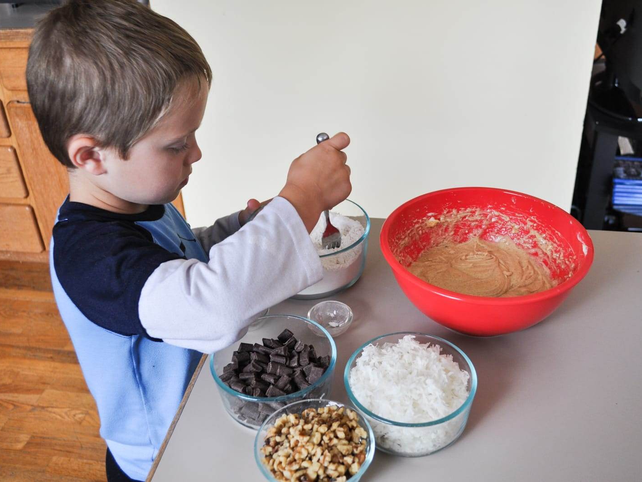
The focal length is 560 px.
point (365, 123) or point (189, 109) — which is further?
point (365, 123)

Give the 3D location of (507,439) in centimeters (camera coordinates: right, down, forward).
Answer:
(22, 24, 68)

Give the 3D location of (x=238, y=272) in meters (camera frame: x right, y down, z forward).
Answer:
(-0.10, 0.04, 0.69)

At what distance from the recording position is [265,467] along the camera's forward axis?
609 mm

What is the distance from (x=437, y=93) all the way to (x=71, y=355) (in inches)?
61.7

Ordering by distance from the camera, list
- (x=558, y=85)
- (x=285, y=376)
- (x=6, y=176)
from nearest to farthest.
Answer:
(x=285, y=376) < (x=558, y=85) < (x=6, y=176)

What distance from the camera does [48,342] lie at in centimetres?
202

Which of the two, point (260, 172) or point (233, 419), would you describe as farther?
point (260, 172)

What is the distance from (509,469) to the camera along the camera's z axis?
638mm

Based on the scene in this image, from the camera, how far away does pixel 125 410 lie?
931mm

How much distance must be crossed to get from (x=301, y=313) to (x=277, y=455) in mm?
310

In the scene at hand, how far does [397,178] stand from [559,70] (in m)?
0.66

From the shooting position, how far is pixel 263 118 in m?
2.10

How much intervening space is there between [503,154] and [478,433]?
60.1 inches

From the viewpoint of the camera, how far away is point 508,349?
0.81 meters

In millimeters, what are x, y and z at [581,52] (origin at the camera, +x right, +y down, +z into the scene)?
(849, -611, 1828)

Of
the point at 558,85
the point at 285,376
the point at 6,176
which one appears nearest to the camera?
the point at 285,376

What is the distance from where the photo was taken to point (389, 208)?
2207 mm

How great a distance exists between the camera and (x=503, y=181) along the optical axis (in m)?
2.09

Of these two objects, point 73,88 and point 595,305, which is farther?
point 595,305

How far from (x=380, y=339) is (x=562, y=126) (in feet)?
4.95

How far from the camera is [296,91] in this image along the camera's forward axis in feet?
6.66

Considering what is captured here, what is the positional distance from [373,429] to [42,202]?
81.3 inches
